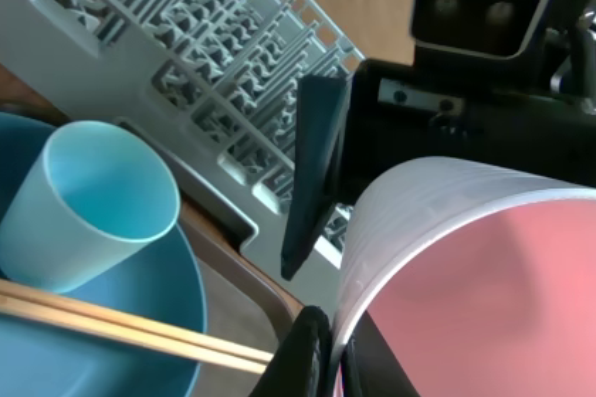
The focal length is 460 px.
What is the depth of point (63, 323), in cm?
23.4
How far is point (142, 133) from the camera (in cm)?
36.5
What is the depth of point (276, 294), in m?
0.41
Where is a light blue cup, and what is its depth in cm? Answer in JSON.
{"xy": [95, 202], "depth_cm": 28.1}
